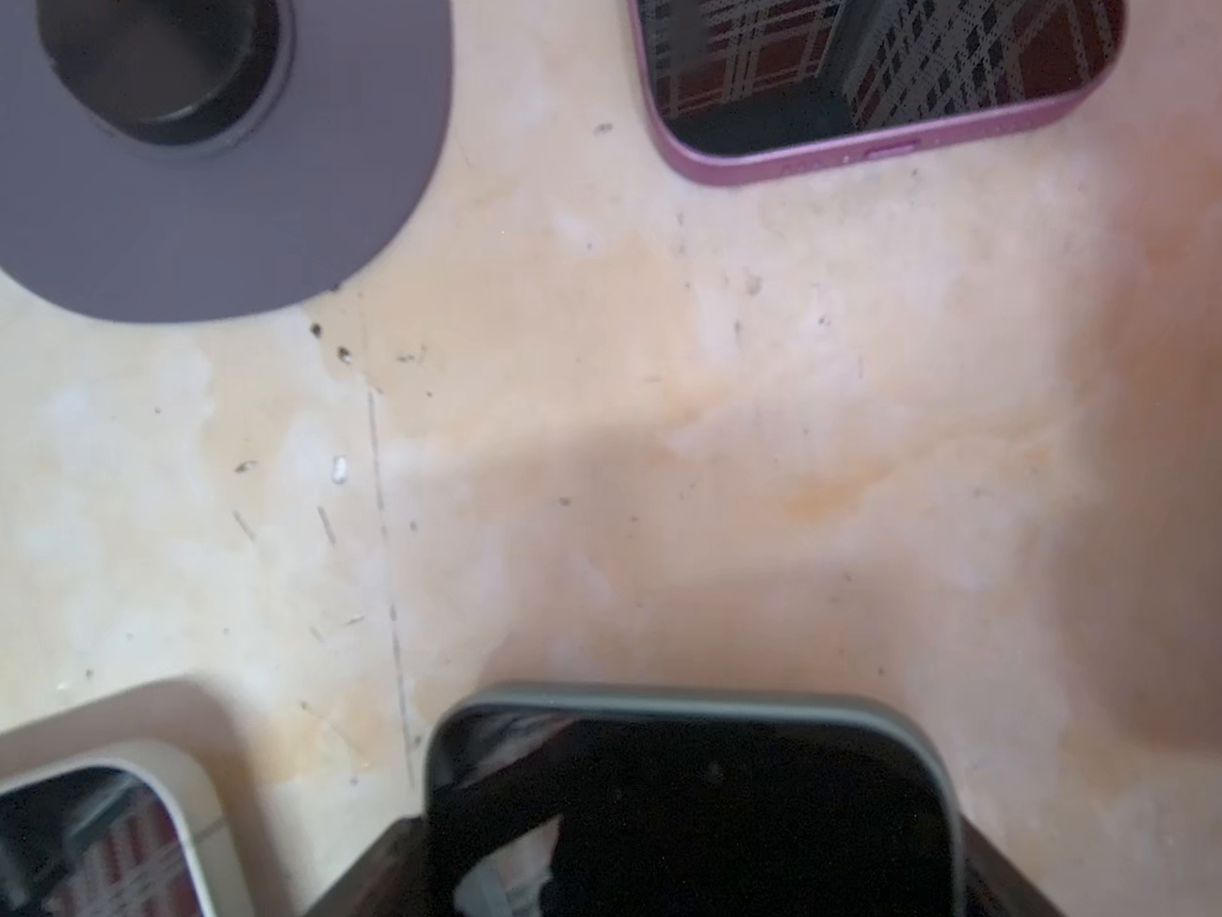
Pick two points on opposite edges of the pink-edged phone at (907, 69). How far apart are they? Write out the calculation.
True span ≈ 7.2 cm
Edge pixels: (639, 69), (1108, 69)
Span in pixels = 1108 - 639 = 469 px
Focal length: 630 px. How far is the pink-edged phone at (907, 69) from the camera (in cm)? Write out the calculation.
Depth = focal length * true span / span in pixels = 630 * 7.2 / 469 = 9.7 cm
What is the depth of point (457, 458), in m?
0.101
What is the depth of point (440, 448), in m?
0.101
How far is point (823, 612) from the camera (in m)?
0.100
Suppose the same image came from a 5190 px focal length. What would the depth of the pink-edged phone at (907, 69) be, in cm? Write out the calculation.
Depth = focal length * true span / span in pixels = 5190 * 7.2 / 469 = 79.7 cm
